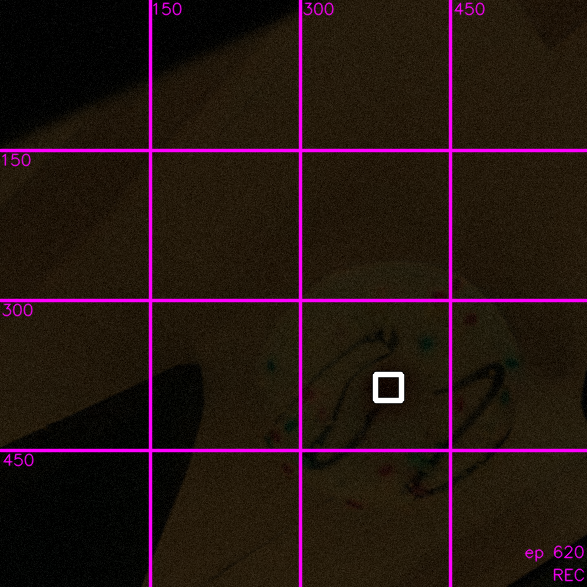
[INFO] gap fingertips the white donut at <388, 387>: 0.014 metres
